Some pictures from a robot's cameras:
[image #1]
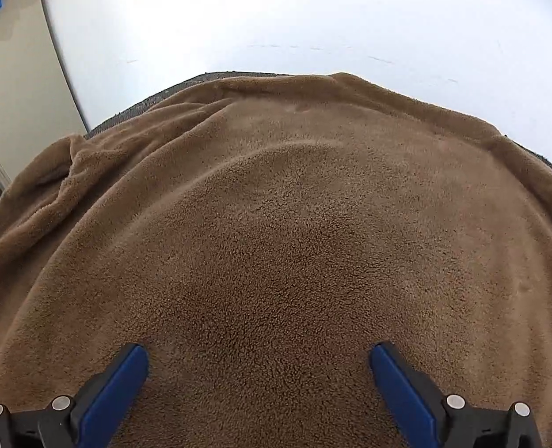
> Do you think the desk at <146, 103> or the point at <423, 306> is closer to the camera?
point at <423, 306>
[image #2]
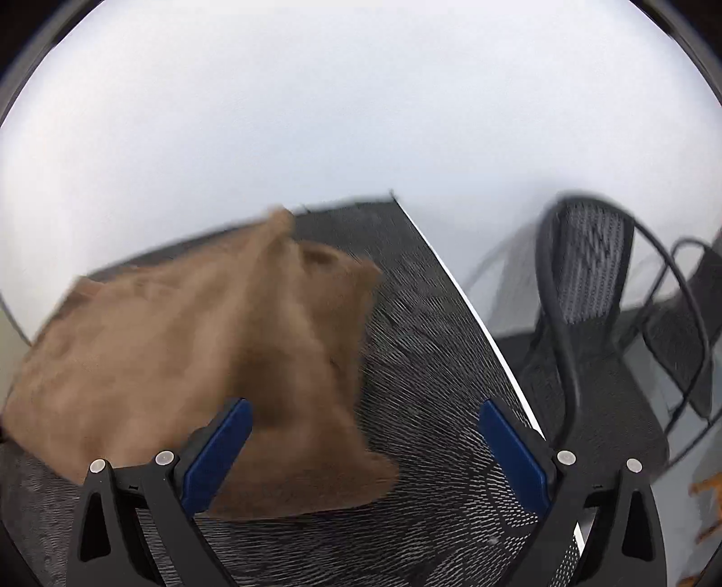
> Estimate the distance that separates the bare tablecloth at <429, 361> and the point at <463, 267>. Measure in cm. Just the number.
42.8
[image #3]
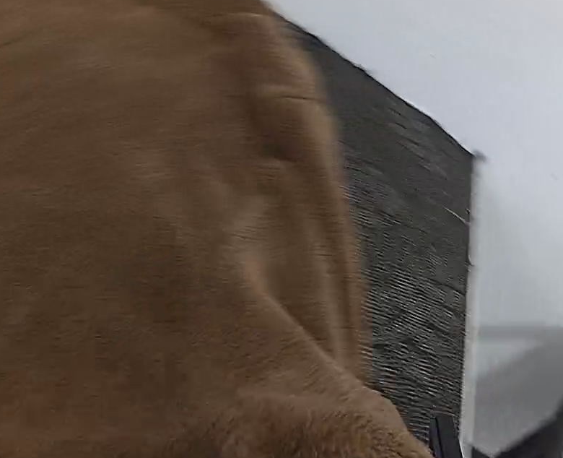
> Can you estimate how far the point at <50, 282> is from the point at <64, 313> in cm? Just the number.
1.4
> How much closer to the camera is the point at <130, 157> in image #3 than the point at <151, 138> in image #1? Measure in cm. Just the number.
4.0
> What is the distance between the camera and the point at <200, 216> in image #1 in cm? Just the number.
16.0
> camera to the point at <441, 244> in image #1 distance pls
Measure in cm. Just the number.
15.2
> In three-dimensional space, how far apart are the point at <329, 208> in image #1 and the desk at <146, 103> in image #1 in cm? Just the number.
40.4
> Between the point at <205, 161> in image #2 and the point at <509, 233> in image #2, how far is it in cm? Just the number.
60.8
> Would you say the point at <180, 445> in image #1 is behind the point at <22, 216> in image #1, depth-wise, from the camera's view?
No
